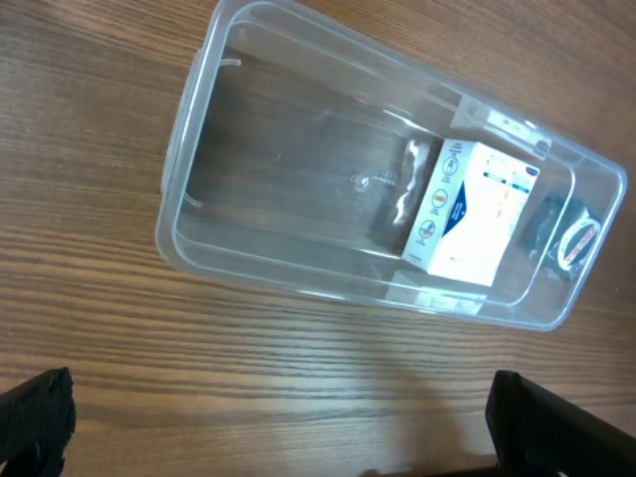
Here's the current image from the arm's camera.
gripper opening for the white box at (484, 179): 79 millimeters
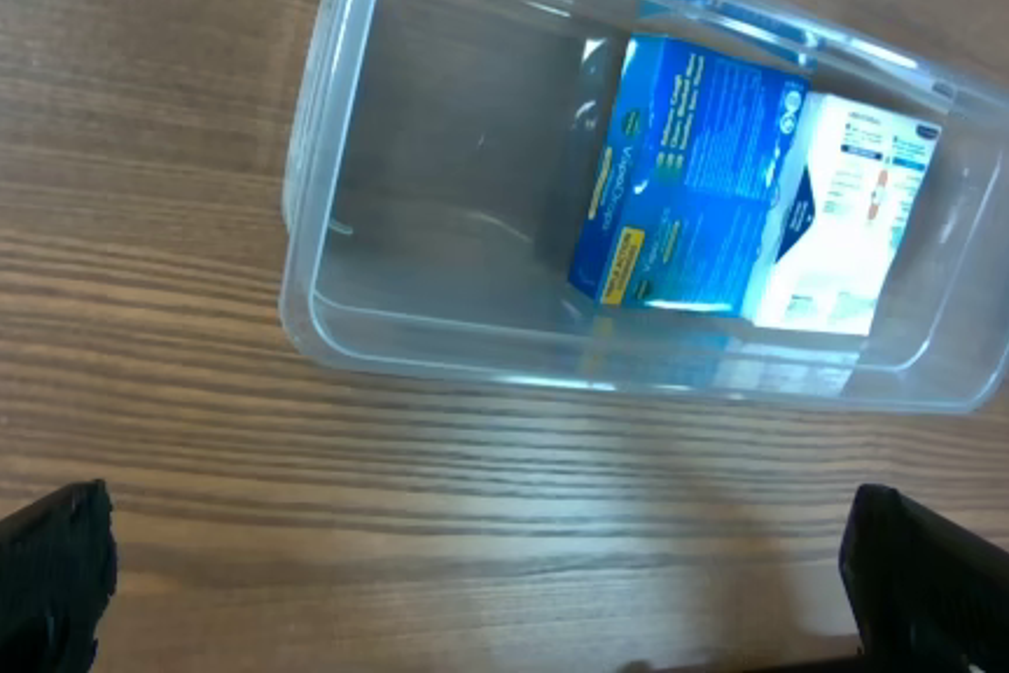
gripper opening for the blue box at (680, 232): 83 millimeters
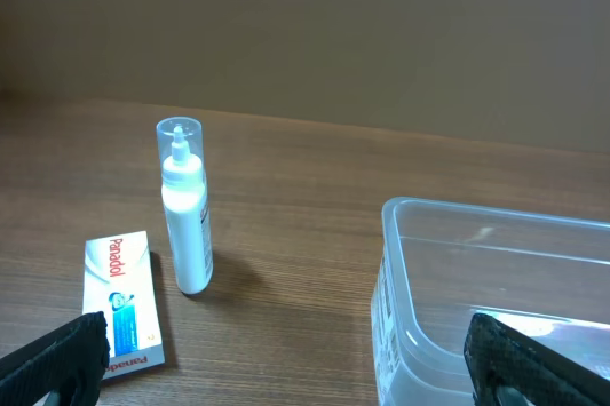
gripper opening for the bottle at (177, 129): 30 millimeters
